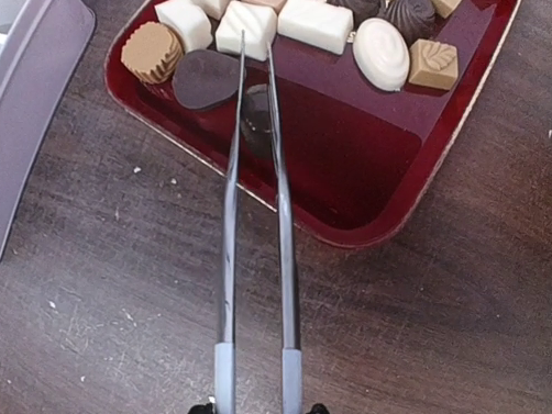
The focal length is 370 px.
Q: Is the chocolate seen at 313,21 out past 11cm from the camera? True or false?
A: true
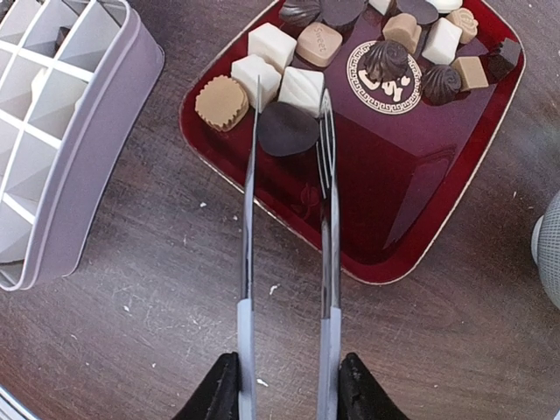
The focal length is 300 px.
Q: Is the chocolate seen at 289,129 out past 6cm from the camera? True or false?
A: true
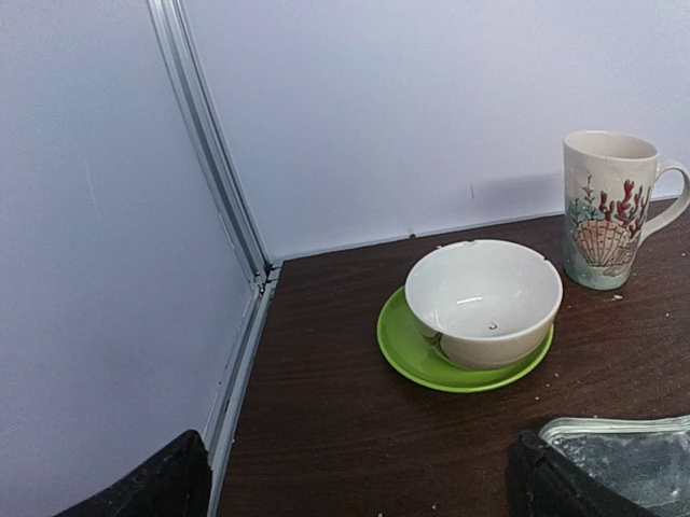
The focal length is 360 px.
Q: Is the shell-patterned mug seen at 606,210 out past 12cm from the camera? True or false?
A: true
